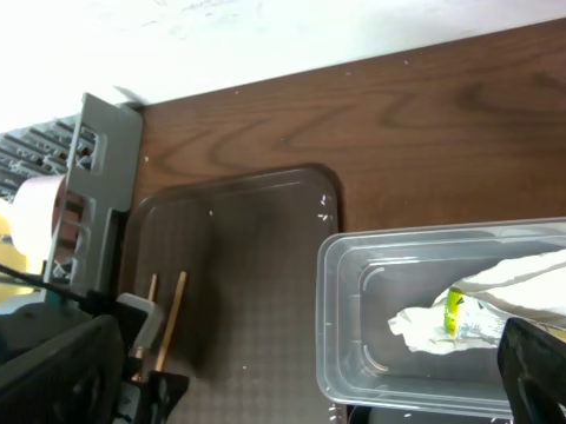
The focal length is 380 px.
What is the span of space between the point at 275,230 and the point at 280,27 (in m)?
0.238

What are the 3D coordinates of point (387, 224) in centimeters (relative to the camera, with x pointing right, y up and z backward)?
(11.4, -1.3, -41.1)

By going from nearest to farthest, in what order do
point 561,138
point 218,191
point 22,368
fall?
point 22,368 < point 561,138 < point 218,191

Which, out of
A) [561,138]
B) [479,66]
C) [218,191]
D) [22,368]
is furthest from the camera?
[218,191]

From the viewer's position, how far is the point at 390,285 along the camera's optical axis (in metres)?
0.385

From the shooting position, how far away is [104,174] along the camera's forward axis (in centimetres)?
53.3

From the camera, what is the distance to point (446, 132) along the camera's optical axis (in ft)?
1.357

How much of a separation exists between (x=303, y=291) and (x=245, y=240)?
9.8 cm

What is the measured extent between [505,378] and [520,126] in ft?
1.230

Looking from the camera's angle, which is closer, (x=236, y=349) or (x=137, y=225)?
(x=236, y=349)

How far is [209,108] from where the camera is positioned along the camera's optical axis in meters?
0.565

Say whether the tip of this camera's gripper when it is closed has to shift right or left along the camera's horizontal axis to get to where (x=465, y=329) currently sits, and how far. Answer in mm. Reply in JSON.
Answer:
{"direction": "right", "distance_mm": 154}

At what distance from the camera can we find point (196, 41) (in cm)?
47.7

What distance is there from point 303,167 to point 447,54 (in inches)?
8.55

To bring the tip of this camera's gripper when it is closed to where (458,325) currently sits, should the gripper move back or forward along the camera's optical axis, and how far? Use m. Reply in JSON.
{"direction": "forward", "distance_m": 0.233}

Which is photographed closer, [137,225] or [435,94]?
[435,94]

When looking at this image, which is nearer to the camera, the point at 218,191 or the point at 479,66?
the point at 479,66

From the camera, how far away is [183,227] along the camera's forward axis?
1.688 feet

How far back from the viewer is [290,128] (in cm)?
49.7

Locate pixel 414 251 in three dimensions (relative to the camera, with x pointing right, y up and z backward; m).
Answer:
(0.127, -0.038, -0.361)

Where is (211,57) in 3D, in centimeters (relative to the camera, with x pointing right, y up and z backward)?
(-9.2, 20.2, -50.1)

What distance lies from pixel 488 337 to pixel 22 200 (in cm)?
52.6

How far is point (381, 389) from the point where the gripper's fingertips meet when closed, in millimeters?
295

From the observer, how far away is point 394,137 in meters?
0.437

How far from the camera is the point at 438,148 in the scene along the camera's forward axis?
0.412 metres

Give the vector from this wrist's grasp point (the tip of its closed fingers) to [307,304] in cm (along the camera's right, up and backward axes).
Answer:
(2.1, -6.6, -32.2)

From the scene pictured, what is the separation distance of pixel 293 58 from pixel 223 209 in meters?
0.215
